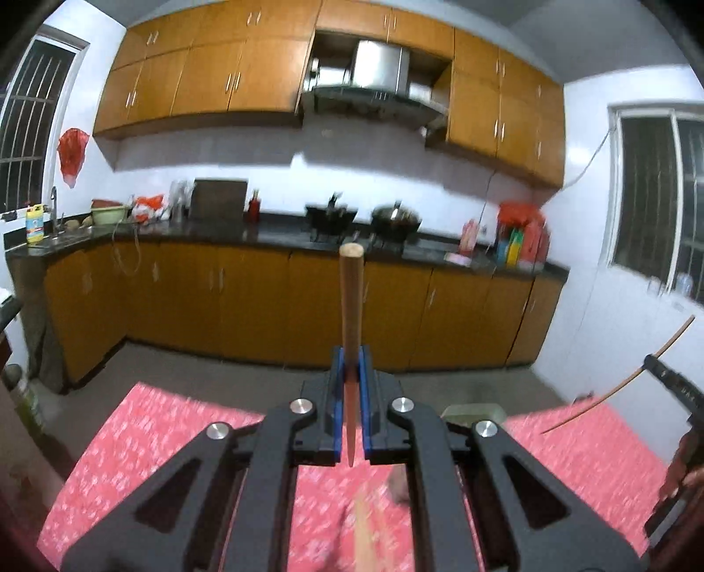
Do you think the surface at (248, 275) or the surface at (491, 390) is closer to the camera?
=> the surface at (248, 275)
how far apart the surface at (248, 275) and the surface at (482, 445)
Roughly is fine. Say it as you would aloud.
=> one hundred thirty-six centimetres
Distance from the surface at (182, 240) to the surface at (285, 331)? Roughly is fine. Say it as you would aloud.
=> seventy-five centimetres
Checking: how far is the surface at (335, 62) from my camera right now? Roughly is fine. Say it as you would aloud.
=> one hundred forty-three centimetres
